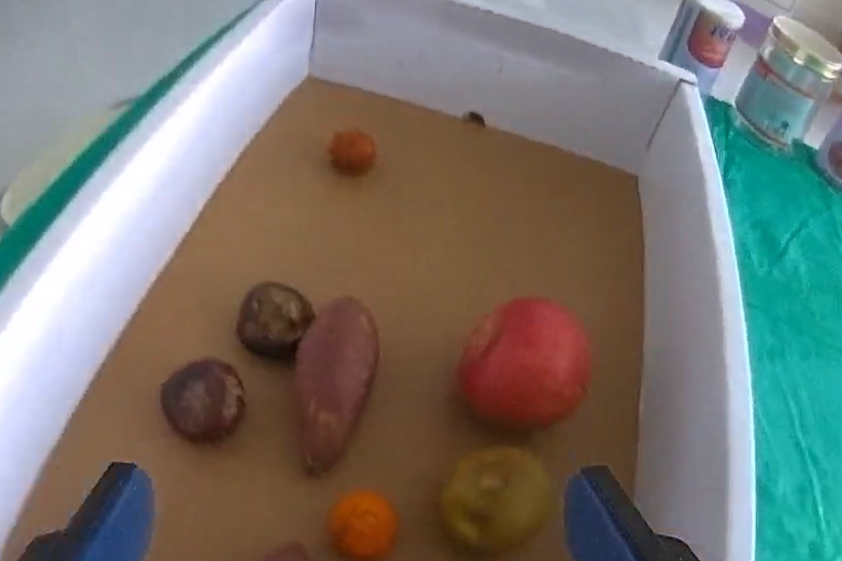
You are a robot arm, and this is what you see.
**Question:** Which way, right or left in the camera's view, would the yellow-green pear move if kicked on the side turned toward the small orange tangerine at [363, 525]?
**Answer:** right

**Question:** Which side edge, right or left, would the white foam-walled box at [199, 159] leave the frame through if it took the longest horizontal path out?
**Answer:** right

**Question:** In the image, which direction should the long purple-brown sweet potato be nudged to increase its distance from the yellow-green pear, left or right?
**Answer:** left

